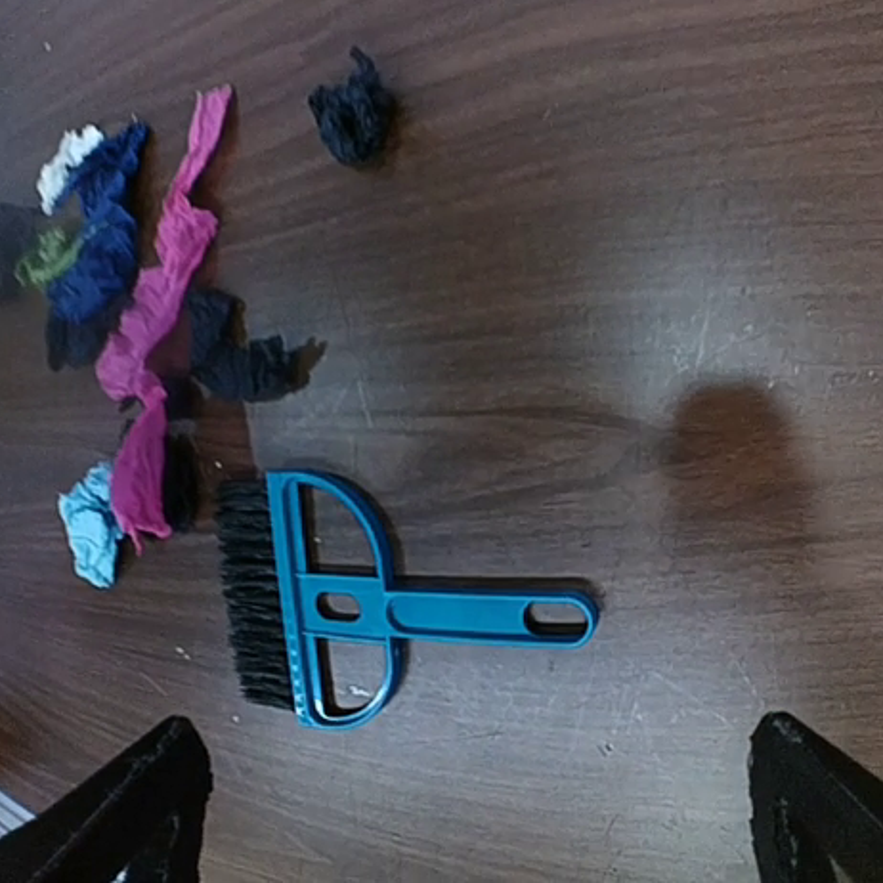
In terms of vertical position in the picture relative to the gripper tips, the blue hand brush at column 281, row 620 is further up.
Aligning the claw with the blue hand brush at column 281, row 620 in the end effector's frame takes 7.9cm left and 8.9cm down.
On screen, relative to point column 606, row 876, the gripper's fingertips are higher.
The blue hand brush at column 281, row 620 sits 17.9cm from the gripper's fingertips.
